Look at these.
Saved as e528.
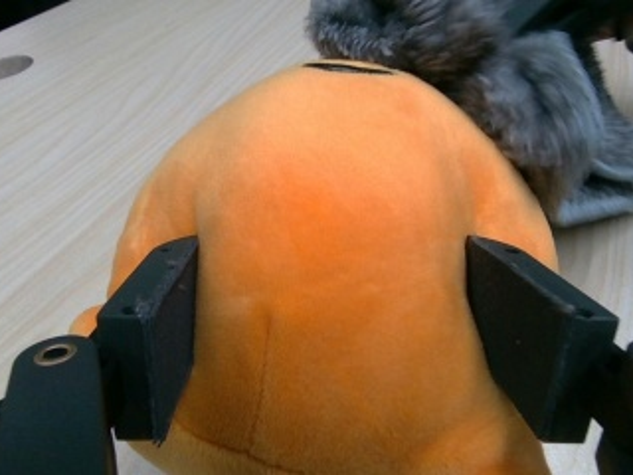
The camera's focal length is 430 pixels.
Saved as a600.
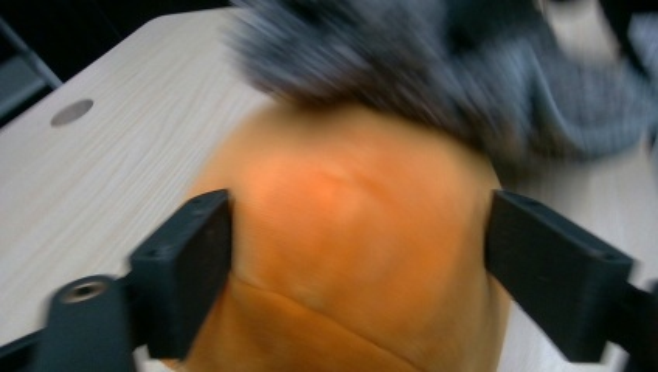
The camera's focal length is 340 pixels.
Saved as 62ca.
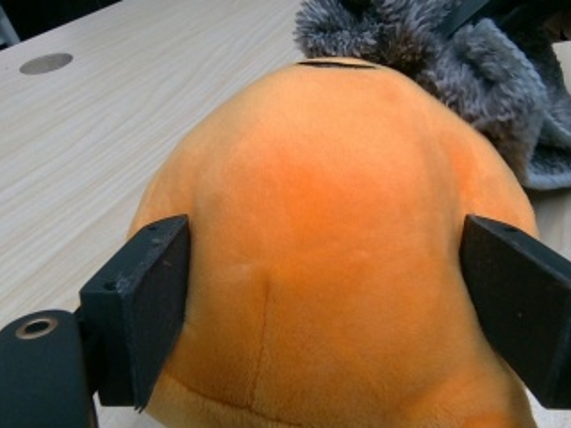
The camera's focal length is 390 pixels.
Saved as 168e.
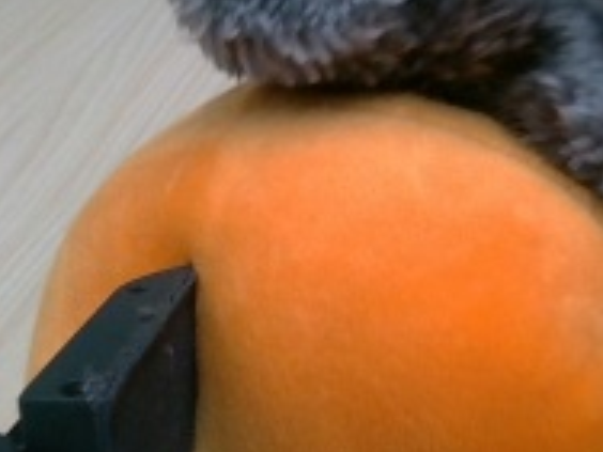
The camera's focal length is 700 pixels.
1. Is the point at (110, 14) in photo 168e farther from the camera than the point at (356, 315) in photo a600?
Yes
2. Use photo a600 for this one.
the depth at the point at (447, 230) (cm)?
8.5 centimetres
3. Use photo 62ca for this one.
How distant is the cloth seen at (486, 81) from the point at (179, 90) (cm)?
25.4 centimetres
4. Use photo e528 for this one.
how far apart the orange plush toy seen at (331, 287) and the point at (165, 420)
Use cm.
3.4 centimetres
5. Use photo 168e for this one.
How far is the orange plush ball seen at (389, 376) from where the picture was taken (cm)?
7.9 centimetres
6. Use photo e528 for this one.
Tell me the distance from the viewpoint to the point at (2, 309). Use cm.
18.3 centimetres
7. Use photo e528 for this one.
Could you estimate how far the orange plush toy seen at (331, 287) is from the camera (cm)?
7.3 centimetres
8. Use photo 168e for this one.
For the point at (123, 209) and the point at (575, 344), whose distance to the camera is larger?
The point at (123, 209)
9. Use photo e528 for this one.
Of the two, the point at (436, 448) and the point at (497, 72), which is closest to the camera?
The point at (436, 448)
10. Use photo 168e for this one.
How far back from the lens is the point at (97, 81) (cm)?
38.3 centimetres
